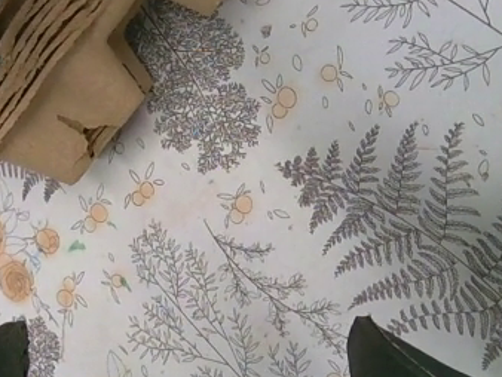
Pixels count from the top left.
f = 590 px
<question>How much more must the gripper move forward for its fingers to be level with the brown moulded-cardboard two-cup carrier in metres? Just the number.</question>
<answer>0.158</answer>
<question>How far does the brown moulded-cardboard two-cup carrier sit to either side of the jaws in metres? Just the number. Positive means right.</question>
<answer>-0.058</answer>
